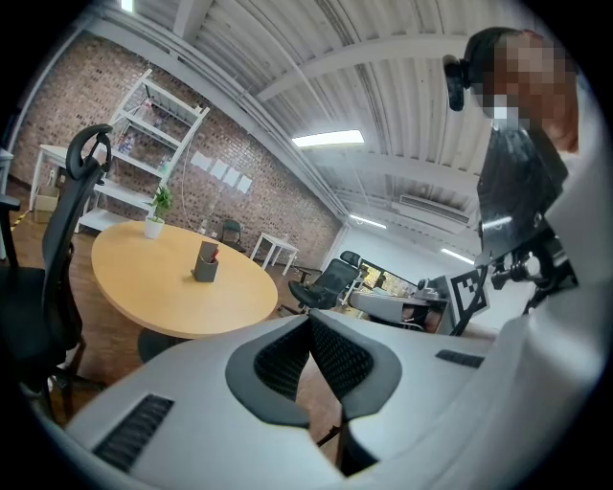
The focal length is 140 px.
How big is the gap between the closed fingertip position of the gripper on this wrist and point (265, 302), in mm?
630

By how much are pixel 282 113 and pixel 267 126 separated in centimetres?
43.9

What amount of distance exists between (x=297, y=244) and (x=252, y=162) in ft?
8.550

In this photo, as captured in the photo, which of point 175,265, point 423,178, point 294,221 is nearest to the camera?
point 175,265

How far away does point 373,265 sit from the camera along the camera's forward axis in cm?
472.0

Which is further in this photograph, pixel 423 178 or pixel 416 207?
pixel 416 207

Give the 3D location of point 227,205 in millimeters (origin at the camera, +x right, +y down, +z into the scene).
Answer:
(-1488, -715, 2447)

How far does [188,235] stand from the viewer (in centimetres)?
87.2

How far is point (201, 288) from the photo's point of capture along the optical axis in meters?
0.491

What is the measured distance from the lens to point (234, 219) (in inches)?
104.59

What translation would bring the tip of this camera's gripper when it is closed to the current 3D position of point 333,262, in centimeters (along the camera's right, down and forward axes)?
(38.3, 23.2, 201.7)

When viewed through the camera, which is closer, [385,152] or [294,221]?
[385,152]

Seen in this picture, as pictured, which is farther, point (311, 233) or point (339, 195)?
point (311, 233)

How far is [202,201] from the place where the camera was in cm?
208.5

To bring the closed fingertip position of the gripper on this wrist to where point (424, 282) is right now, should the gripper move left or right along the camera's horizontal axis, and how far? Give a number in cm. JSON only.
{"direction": "right", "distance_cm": 16.8}

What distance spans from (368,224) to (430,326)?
208.12 inches

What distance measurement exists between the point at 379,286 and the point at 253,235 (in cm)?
390.4

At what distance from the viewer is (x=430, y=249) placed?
3748mm

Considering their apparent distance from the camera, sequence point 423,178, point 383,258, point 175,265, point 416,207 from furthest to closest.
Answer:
point 383,258 → point 416,207 → point 423,178 → point 175,265

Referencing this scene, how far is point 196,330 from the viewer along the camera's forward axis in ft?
1.029

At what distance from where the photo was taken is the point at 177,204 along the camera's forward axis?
5.881 feet

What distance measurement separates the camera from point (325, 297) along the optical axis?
1.476 m

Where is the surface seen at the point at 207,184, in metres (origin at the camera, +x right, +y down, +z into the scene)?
(-1.670, -0.994, 2.035)

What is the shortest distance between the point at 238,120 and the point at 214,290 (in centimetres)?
280.1

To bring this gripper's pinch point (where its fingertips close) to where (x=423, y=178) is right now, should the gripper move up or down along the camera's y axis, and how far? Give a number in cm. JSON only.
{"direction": "up", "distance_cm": 102.5}

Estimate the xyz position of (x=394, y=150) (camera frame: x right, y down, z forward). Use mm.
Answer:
(1369, -1476, 1860)

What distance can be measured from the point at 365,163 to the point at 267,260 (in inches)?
102.65
